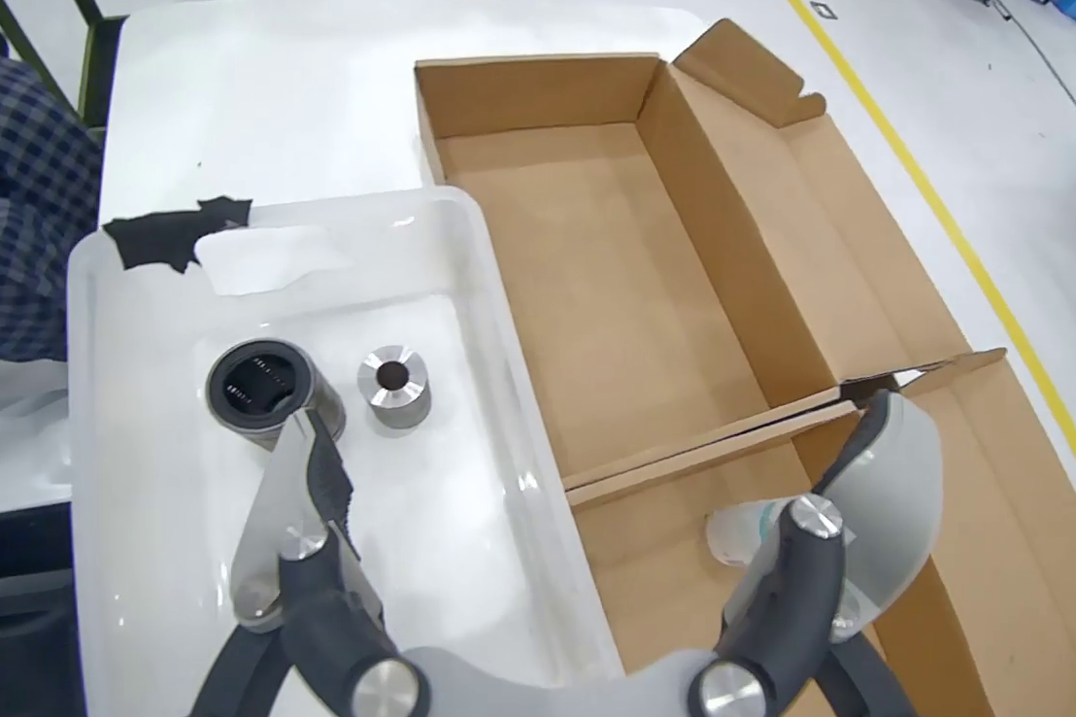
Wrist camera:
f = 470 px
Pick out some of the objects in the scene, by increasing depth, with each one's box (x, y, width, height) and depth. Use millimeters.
- metal cylinder with hole: [205, 339, 141, 110], 257 mm
- metal cylinder with hole: [356, 345, 76, 85], 276 mm

